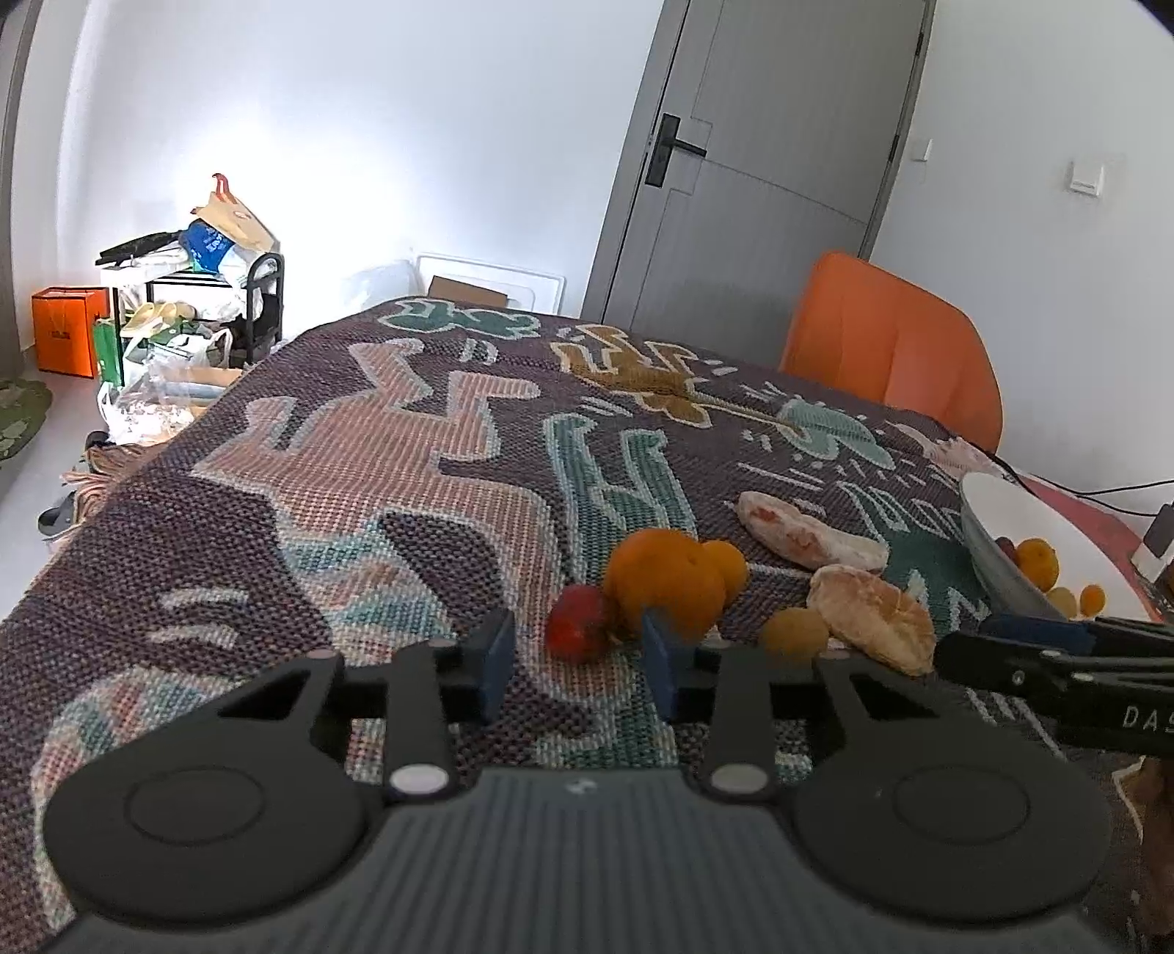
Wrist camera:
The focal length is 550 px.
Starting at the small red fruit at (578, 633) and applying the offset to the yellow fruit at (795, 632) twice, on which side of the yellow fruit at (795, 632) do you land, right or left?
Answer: right
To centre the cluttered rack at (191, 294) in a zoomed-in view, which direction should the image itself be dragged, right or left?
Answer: right
